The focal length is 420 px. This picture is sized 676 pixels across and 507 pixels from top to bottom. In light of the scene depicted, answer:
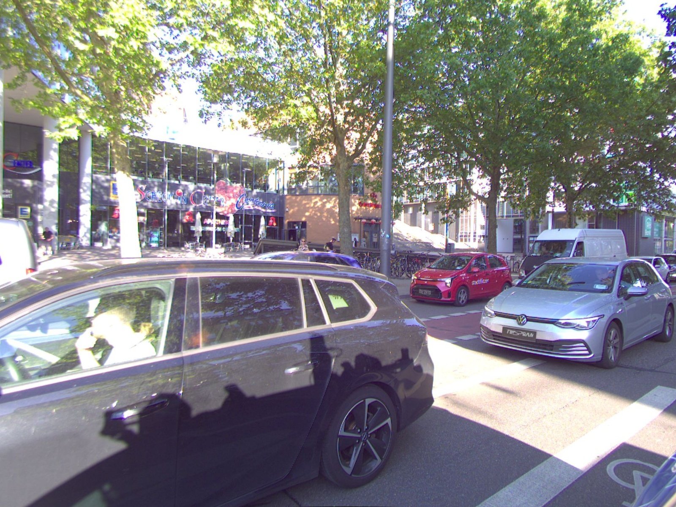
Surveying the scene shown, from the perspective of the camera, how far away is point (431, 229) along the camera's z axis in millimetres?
78663

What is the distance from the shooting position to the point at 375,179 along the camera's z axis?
712 inches

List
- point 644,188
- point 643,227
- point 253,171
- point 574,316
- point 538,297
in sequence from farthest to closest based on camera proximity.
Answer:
point 643,227 → point 253,171 → point 644,188 → point 538,297 → point 574,316

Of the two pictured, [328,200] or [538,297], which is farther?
[328,200]

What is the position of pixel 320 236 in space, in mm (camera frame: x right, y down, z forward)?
(-1827, -1799, 45177)

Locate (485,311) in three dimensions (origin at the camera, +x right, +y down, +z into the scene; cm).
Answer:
(229, 86, 647)

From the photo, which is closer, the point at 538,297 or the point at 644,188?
the point at 538,297

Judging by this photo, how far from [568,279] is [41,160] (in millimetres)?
30942

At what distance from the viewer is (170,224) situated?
130 feet

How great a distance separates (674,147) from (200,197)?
38.4m

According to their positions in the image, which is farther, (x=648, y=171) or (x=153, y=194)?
(x=153, y=194)

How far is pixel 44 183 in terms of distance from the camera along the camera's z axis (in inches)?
1068

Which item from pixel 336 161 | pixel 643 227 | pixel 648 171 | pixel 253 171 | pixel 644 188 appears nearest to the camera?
pixel 336 161

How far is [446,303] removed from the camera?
38.4 ft

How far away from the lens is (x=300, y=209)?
45741 millimetres

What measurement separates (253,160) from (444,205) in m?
21.7

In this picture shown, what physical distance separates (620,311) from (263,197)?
41786 millimetres

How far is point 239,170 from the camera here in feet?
143

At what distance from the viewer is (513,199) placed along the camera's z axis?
115 feet

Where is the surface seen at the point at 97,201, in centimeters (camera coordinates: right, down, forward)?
(-2042, -426, 3597)

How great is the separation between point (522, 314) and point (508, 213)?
70366 millimetres

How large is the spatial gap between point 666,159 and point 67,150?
47613 mm

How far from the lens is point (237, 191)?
142 ft
